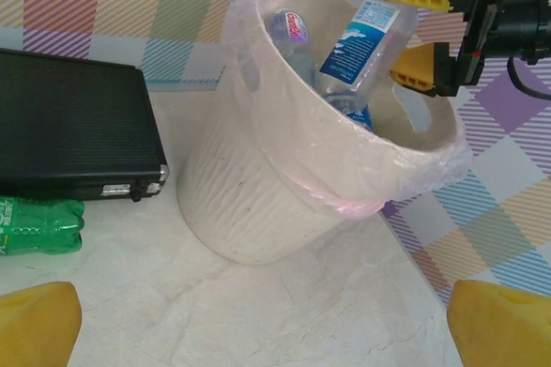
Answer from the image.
<question>Align with the bin seen at (x=247, y=190): left or right?</question>
<answer>left</answer>
<question>What's the horizontal offset of the flat black case seen at (x=50, y=133) from the tool tip in this view in millimeters? Use signs: + is left.</question>
<answer>245</answer>
<question>Estimate how much forward motion is left before the fingertips come level with the bin seen at (x=247, y=190). Give it in millimeters.</question>
<answer>276</answer>
<question>I need the approach-axis distance from the fingertips to the green bottle seen at (x=22, y=227). Give it in millimeters.</question>
<answer>230</answer>
<question>How far forward is the flat black case seen at (x=50, y=133), measured from the fingertips along where the gripper points in millimeters?</question>
<answer>331</answer>
<question>I need to center on the green bottle seen at (x=22, y=227). Shift left or right?</question>
<answer>left</answer>
